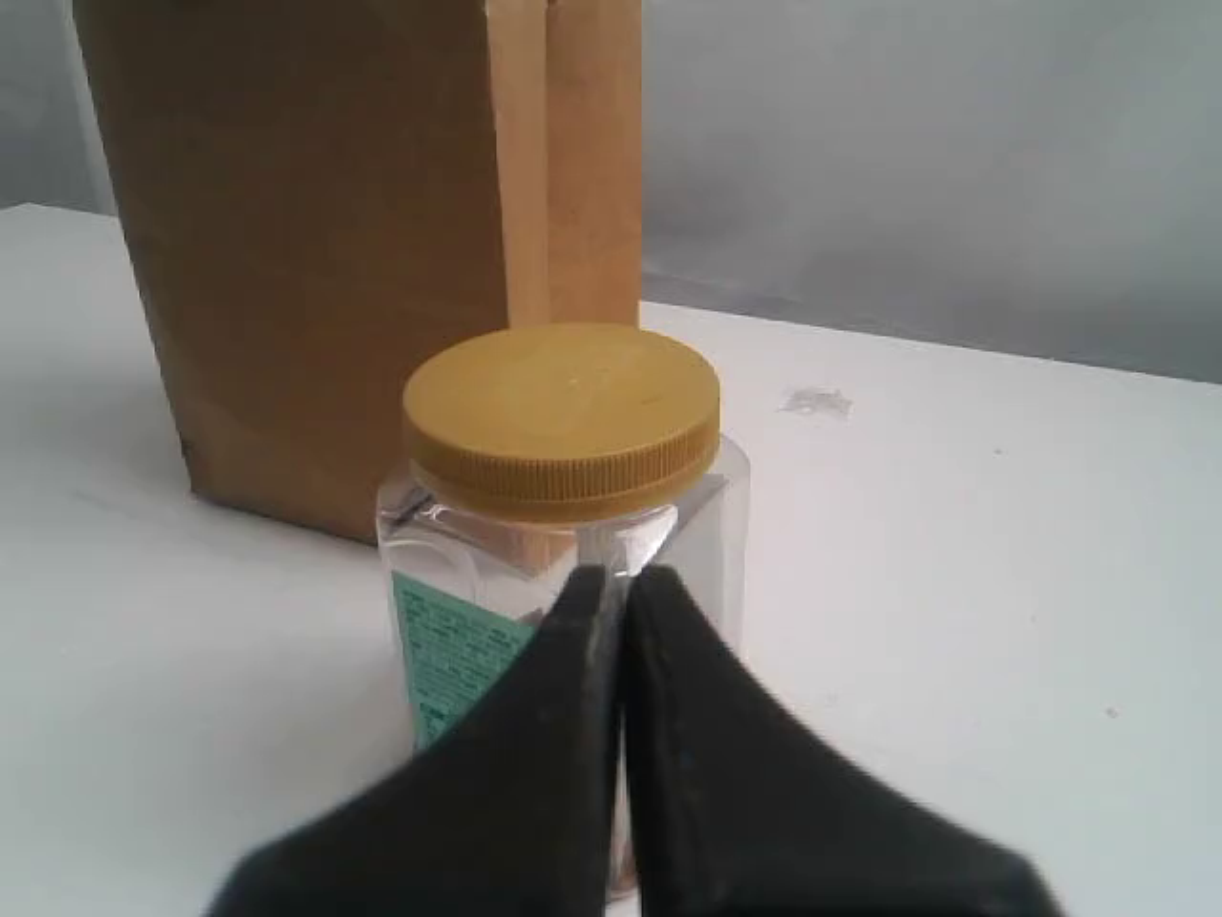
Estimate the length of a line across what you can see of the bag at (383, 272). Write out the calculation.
Real size ~ 24.9 cm
Edges: (134, 272), (640, 272)
Size in the image = 640 - 134 = 506 px
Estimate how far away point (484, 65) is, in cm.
34.1
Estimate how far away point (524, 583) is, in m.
0.249
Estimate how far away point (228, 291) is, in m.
0.434
